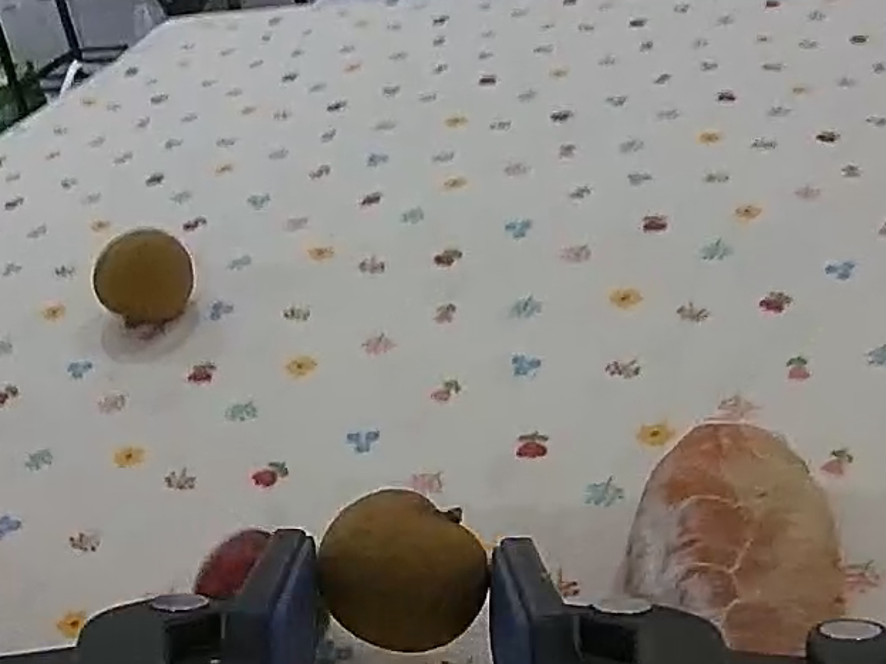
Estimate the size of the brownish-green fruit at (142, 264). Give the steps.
True size ≈ 2.6 cm
Opposite edges: (142, 229), (142, 324)
Size in the image = 324 − 229 = 95 px
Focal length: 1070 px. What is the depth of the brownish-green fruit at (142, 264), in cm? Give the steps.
Depth = focal length × true size ÷ size in the image = 1070 × 2.6 ÷ 95 = 29.3 cm
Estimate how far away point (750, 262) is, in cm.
26.3
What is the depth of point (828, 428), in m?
0.210
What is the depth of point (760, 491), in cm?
17.9
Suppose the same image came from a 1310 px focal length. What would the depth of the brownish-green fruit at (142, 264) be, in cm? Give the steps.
Depth = focal length × true size ÷ size in the image = 1310 × 2.6 ÷ 95 = 35.9 cm
